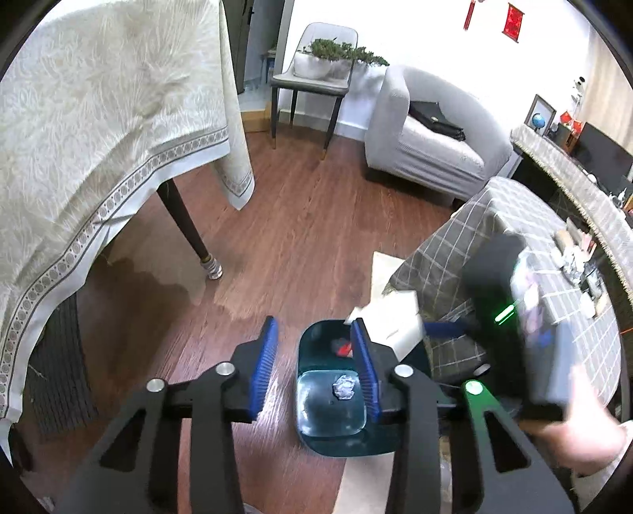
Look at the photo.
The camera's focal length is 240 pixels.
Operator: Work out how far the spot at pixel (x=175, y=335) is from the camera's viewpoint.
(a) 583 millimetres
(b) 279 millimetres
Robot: a
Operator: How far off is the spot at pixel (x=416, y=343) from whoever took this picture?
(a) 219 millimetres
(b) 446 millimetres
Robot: a
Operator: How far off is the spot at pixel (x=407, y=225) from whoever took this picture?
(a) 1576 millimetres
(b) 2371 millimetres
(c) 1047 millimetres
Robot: c
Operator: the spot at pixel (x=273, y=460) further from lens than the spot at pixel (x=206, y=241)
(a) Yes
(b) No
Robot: b
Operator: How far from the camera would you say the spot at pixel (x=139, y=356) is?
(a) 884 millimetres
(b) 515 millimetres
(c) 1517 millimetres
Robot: b
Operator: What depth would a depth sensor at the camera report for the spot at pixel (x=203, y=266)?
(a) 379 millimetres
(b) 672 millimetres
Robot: b
